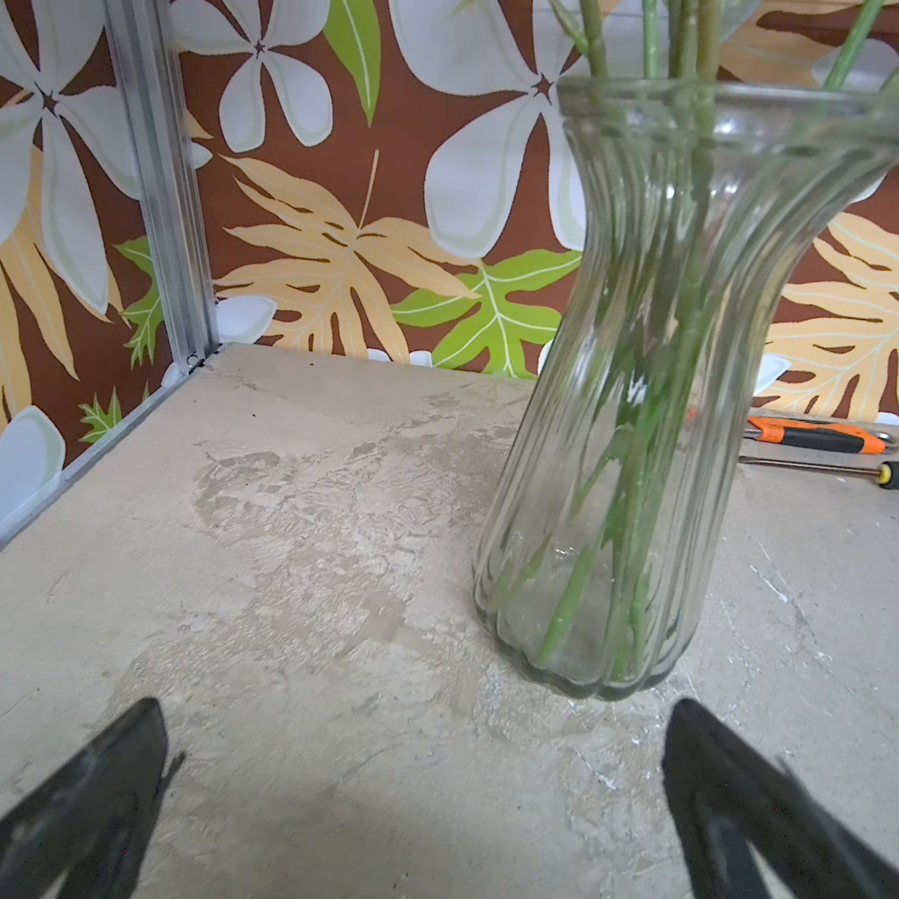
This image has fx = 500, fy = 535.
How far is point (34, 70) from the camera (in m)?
0.33
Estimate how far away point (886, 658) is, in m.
0.25
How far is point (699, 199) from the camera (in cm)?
13.2
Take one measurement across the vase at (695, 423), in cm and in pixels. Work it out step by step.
Physical size ≈ 21.0 cm
Opposite edges: (650, 685), (754, 86)
Size in pixels = √((754 − 650)² + (685 − 86)²) = 608 px
